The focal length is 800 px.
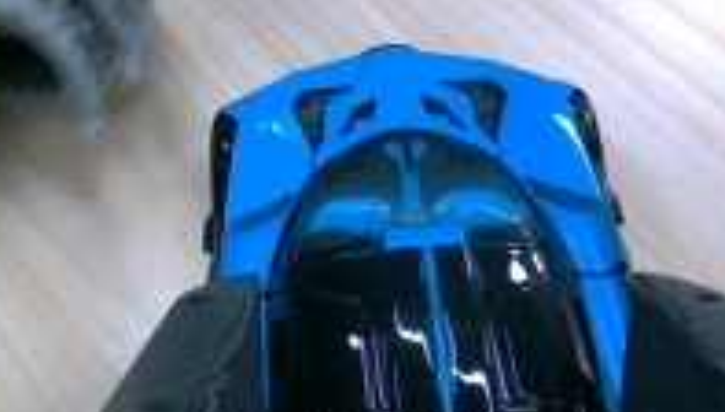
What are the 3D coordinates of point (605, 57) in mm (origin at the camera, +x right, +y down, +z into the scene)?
(54, -33, 183)

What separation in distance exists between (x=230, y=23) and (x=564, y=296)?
0.128 metres

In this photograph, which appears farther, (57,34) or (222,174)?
(57,34)

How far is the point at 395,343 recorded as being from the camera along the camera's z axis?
8.7 cm

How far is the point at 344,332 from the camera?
0.090 m

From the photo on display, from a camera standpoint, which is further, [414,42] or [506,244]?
[414,42]

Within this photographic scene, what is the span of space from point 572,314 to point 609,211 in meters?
0.025

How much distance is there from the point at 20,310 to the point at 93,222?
23 mm

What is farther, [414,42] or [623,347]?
[414,42]

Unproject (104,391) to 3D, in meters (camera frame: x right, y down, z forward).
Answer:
(-0.045, 0.032, 0.136)

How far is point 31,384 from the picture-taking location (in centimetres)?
13.8

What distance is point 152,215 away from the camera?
16.1cm

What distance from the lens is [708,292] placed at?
8.6 centimetres

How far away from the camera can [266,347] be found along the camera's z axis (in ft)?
0.316

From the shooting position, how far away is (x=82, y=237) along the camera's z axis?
0.518ft

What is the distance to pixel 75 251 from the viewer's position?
156 millimetres

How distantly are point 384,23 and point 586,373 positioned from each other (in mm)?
124

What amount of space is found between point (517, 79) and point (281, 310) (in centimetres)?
6.6

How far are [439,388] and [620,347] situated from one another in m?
0.026

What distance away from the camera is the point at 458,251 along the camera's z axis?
0.093 m

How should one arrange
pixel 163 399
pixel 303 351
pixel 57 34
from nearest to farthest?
pixel 163 399 < pixel 303 351 < pixel 57 34

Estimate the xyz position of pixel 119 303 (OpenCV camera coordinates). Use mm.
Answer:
(-45, 18, 148)

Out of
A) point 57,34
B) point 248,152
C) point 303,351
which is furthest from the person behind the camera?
point 57,34
